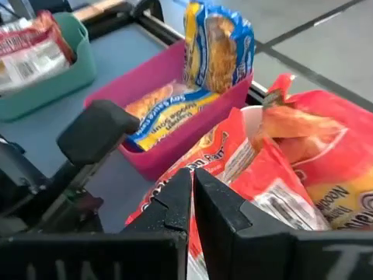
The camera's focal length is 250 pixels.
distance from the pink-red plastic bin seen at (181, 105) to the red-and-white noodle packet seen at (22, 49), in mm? 244mm
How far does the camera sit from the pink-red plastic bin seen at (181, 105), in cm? 32.5cm, roughly.
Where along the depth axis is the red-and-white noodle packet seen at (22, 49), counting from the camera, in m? Its depth is about 0.347m.
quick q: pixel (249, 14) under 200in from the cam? yes
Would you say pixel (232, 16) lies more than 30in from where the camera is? no
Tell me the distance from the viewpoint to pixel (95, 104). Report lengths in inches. It's 5.8in away.
